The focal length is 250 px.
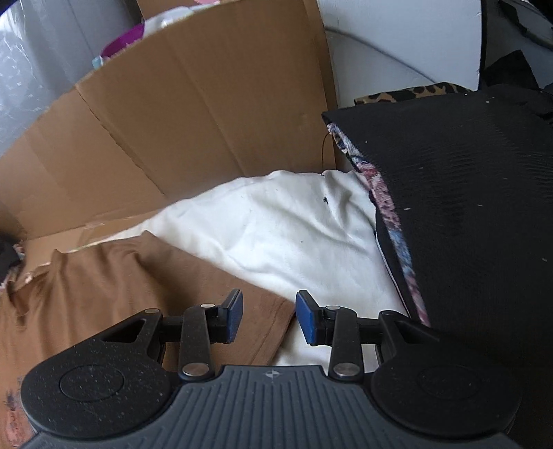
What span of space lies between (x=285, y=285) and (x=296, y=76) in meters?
0.186

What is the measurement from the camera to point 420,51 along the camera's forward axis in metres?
0.191

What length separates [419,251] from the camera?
0.306 ft

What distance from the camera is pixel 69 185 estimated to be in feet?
1.098

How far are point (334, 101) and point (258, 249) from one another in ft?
0.554

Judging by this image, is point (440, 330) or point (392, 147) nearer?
point (440, 330)

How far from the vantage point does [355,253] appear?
0.683 ft

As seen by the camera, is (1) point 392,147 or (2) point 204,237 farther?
(2) point 204,237

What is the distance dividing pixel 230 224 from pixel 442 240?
0.660 ft

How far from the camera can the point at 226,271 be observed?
24.2 cm

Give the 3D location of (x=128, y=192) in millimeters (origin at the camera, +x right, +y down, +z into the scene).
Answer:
(-221, -62, 342)

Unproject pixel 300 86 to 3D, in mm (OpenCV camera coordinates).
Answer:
(25, -137, 210)

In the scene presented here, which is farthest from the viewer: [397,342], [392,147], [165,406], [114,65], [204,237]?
[204,237]

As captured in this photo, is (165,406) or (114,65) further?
(114,65)

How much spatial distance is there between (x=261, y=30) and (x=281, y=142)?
128mm

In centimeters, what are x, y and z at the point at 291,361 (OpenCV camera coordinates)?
(1.3, 9.6, 17.6)

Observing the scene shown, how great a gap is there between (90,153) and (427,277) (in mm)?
393

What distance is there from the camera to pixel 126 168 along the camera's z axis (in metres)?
0.298

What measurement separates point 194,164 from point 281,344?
228 mm

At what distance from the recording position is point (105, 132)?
0.807 ft

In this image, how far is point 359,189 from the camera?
254 mm

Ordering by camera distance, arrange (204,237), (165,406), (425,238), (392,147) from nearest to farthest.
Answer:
1. (165,406)
2. (425,238)
3. (392,147)
4. (204,237)

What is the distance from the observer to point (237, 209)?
9.97 inches
